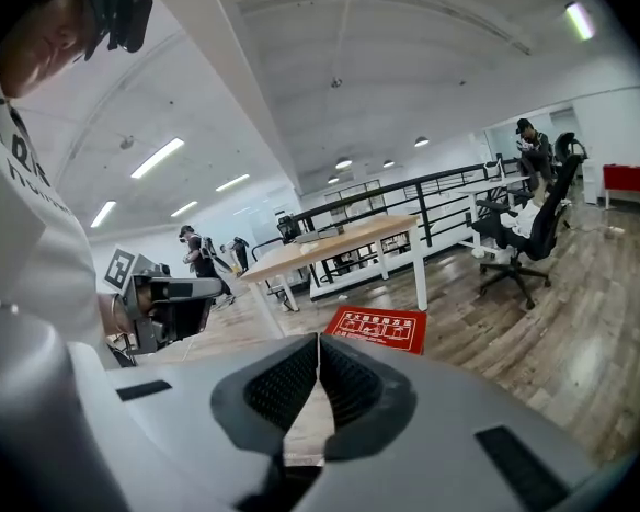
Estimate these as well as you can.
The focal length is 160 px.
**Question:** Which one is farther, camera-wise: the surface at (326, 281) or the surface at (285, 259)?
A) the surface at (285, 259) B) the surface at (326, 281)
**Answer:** B

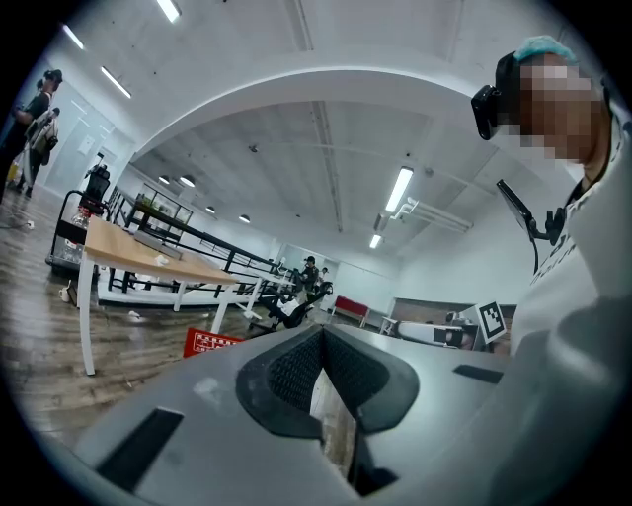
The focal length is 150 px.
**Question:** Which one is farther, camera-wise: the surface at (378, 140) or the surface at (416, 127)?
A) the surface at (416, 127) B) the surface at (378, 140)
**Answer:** B

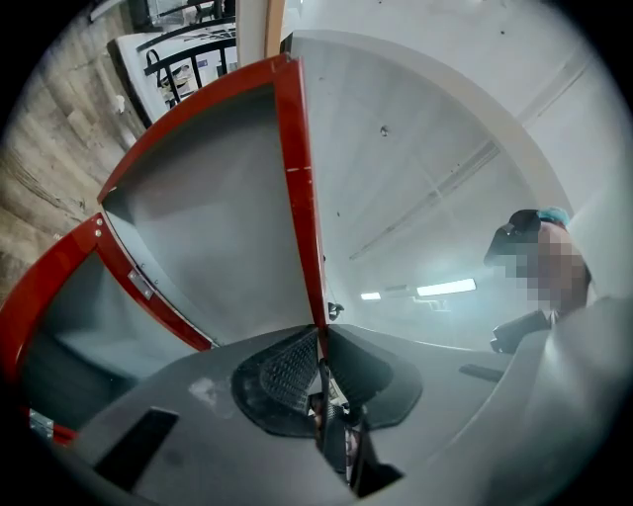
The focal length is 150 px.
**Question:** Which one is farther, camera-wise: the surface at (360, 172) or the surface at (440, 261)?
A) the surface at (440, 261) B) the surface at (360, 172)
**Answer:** B

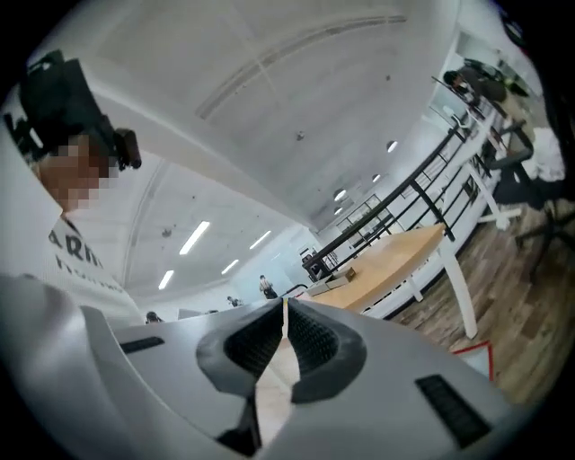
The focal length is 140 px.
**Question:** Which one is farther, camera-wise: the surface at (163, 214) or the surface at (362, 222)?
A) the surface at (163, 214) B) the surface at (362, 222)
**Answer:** A

